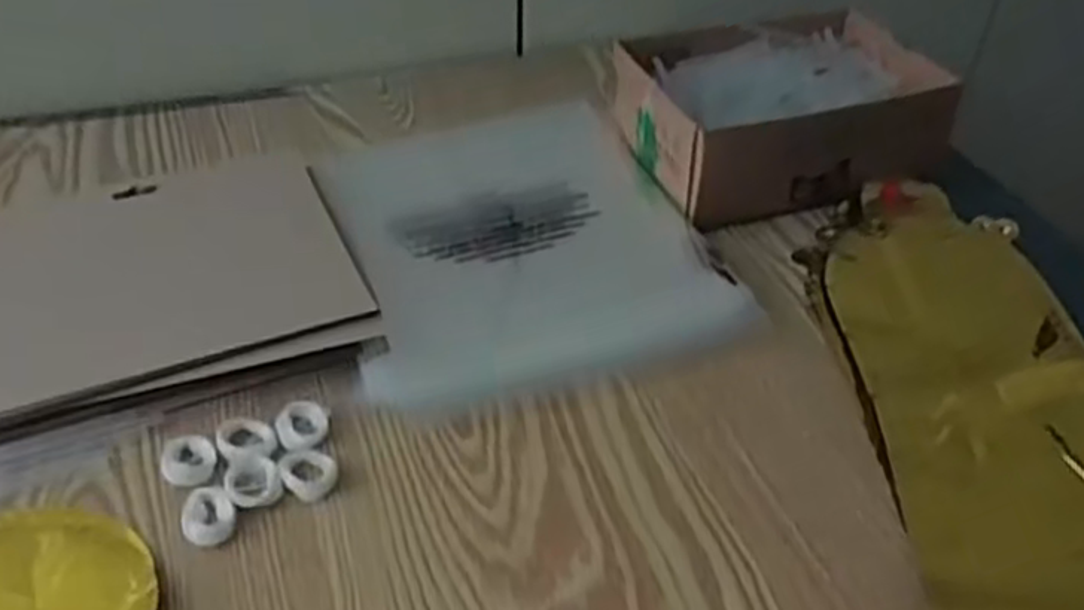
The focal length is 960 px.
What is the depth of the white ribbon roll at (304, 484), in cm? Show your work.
Opposite edges: (279, 474), (339, 474)
Real span ≈ 2.7 cm
Span in the image = 339 - 279 = 60 px
Distance = focal length · real span / span in the image = 960 · 2.7 / 60 = 43.2 cm
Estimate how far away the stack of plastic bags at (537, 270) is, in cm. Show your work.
Opposite edges: (363, 388), (754, 295)
Real span ≈ 23.8 cm
Span in the image = √((754 - 363)² + (388 - 295)²) = 402 px
Distance = focal length · real span / span in the image = 960 · 23.8 / 402 = 56.8 cm
